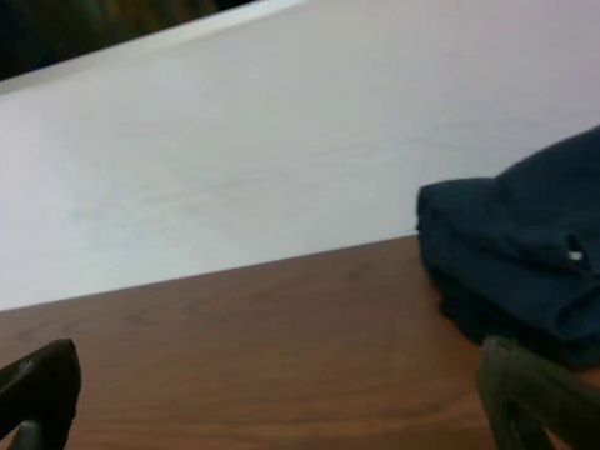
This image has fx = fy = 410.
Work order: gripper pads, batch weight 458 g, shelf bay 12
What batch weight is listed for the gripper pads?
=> 458 g
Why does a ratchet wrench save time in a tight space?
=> It turns a fastener in one direction and swings back freely, so it needn't be lifted off and reset.
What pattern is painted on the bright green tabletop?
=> It isn't green; it's brown wood grain
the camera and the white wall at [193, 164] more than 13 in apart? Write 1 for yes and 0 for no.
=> 1
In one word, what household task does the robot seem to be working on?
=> Laundry
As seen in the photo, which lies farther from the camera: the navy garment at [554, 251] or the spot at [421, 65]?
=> spot at [421, 65]
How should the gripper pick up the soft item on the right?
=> Pinch a raised fold gently
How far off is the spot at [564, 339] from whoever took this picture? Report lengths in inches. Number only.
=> 11.8
